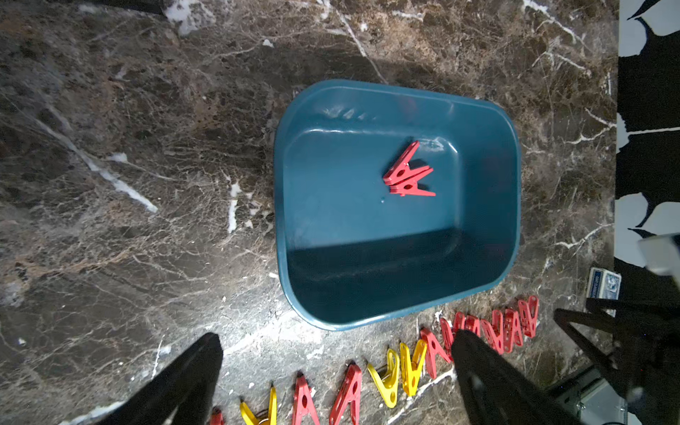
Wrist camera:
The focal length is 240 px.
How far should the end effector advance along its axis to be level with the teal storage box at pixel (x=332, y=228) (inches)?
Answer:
5.3
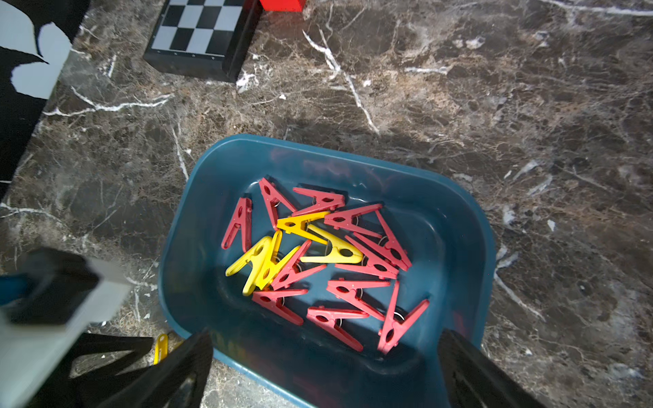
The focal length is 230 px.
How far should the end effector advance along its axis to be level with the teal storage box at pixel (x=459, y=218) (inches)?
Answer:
3.5
